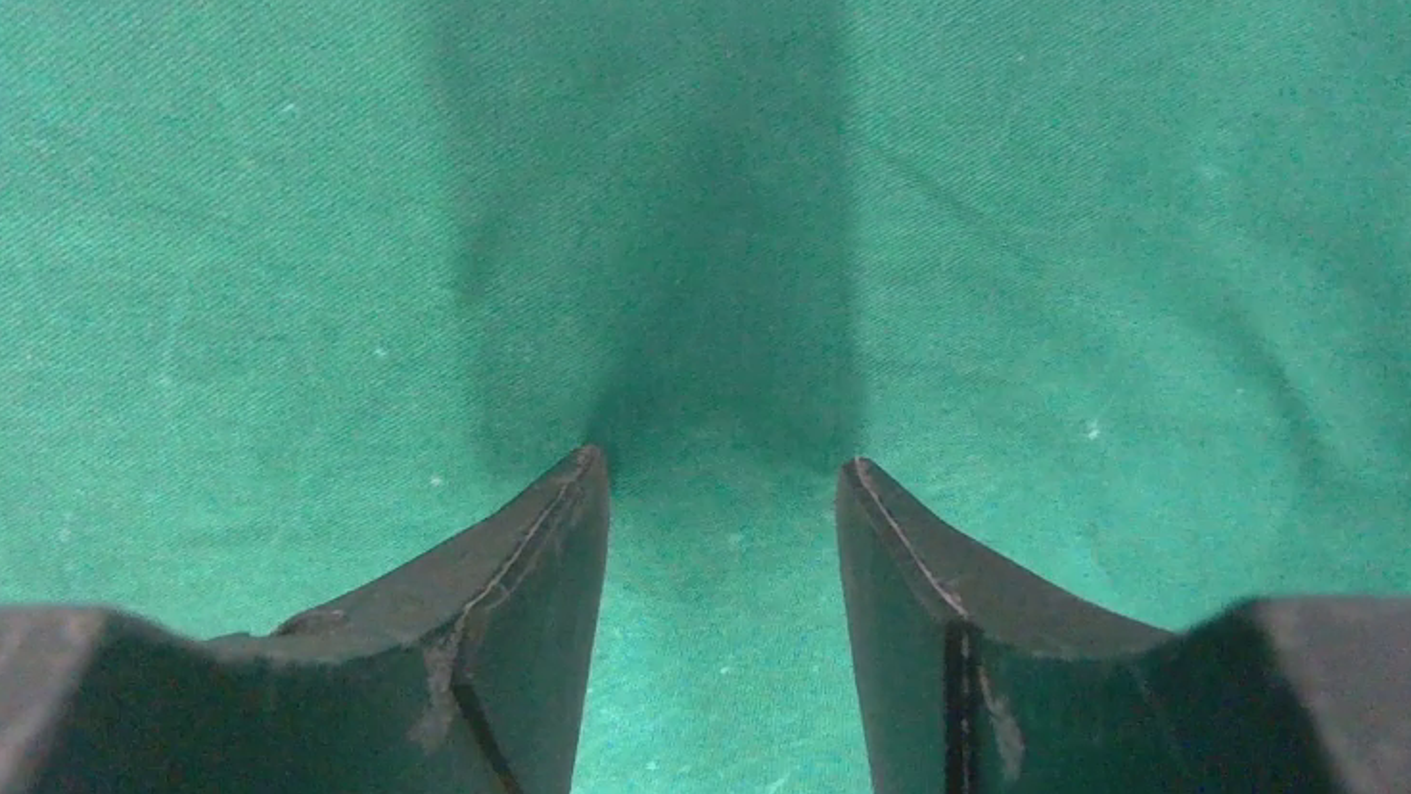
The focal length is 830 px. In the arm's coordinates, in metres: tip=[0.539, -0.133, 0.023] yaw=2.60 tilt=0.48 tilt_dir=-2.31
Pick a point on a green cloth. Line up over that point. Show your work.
Green cloth: at (1036, 202)
Where the gripper would land: (717, 469)
Offset right in the image ~ 0.052 m
Offset up in the image ~ 0.048 m
Image right, in the arm's axes = (cos(yaw), sin(yaw)) = (cos(2.60), sin(2.60)) = (-0.857, 0.516)
Image up, in the arm's axes = (-sin(yaw), cos(yaw)) = (-0.516, -0.857)
Move = offset right * image right + offset up * image up = 0.052 * (-0.857, 0.516) + 0.048 * (-0.516, -0.857) = (-0.069, -0.014) m
Goal = tip + move = (0.539, -0.133) + (-0.069, -0.014) = (0.470, -0.147) m
Length of the move = sqrt((-0.069)**2 + (-0.014)**2) = 0.070 m
Lined up before moving (within 0.02 m)? 0.070 >= 0.02, so no
